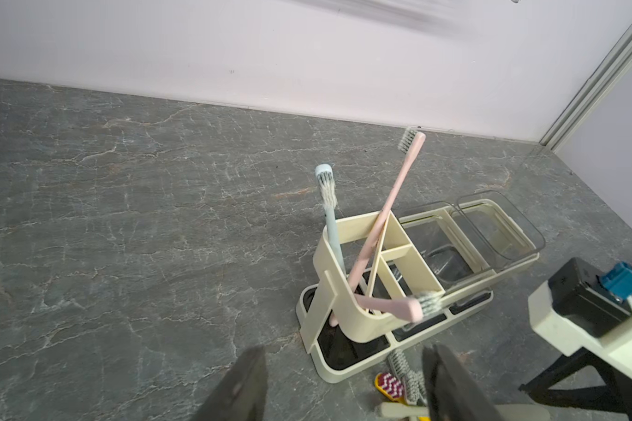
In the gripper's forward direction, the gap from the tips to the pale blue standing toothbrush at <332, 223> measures 11.8 cm.
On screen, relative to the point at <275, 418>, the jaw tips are higher.
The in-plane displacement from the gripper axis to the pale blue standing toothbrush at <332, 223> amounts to 0.5 cm left and 2.8 cm down.
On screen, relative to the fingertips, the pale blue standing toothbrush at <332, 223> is higher.
